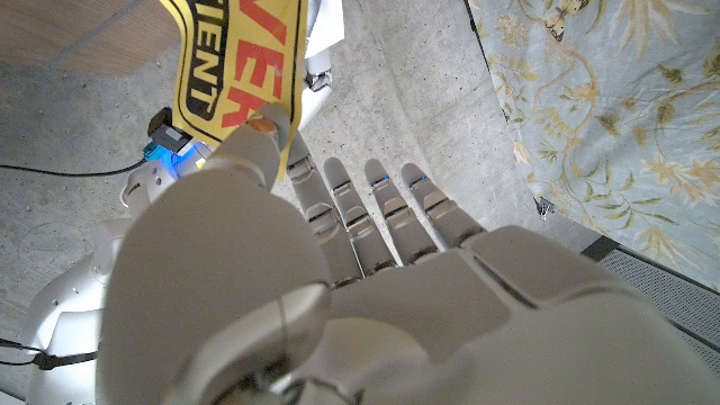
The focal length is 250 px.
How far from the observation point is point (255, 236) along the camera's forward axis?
5.3 cm

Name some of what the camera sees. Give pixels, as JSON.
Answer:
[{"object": "sticker", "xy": [243, 68]}]

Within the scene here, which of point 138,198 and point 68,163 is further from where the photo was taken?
point 68,163

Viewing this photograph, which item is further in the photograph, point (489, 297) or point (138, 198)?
point (138, 198)

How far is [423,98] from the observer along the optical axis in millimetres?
789

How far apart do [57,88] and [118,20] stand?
33.4cm

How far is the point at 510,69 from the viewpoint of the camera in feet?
2.019

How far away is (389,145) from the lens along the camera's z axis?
810 mm

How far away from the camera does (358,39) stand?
0.683 metres

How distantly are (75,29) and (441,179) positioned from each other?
0.905 metres

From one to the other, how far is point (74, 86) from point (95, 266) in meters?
0.504

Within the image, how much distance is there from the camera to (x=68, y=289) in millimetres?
316

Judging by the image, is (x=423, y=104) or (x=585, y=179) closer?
(x=585, y=179)

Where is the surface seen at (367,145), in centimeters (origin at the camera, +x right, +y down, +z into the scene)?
(4.0, -18.3, 78.9)

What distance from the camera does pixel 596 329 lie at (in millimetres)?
51

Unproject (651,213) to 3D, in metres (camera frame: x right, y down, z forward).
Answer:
(0.590, 0.008, 0.498)

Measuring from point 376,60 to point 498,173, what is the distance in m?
0.619

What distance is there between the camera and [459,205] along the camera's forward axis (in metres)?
0.965
